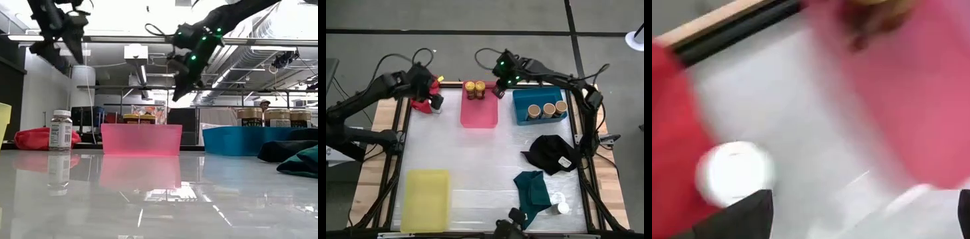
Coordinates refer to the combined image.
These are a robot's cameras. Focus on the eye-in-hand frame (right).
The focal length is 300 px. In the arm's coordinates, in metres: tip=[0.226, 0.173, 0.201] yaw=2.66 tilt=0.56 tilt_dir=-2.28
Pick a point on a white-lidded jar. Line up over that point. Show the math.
White-lidded jar: at (733, 171)
Spot straight below the gripper: (823, 211)
Gap right in the image ≈ -0.071 m
Gap up in the image ≈ 0.025 m
Image right, in the arm's axes = (cos(yaw), sin(yaw)) = (cos(2.66), sin(2.66)) = (-0.886, 0.463)
Image up, in the arm's axes = (-sin(yaw), cos(yaw)) = (-0.463, -0.886)
Move = gap right * image right + gap up * image up = -0.071 * (-0.886, 0.463) + 0.025 * (-0.463, -0.886) = (0.051, -0.055) m
New position = tip + move = (0.226, 0.173) + (0.051, -0.055) = (0.277, 0.118) m
Distance to move = sqrt(0.051^2 + (-0.055)^2) = 0.075 m
Lined up to begin with (within 0.02 m)? 0.075 >= 0.02, so no
